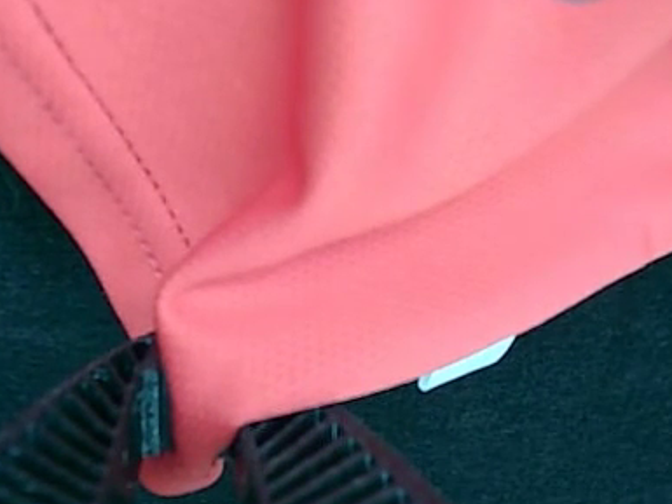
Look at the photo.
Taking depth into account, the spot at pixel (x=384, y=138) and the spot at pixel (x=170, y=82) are 37 millimetres apart.
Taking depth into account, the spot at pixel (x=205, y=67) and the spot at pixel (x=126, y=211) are 28 millimetres apart.
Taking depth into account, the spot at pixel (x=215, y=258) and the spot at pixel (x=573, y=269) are 64 millimetres apart.
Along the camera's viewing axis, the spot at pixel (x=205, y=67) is 129 millimetres out.
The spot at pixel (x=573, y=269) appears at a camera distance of 143 millimetres.
